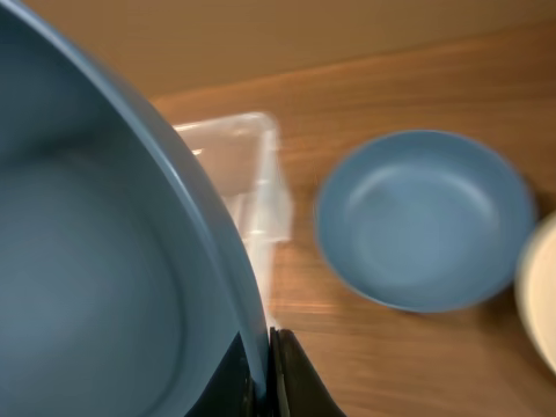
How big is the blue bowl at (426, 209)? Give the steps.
True span ≈ 20.4 cm
Opposite edges: (326, 181), (517, 258)
Span in pixels = √((517 - 326)² + (258 - 181)²) = 206 px
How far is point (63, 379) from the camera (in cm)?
13.9
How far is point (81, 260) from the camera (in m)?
0.128
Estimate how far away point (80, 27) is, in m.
0.570
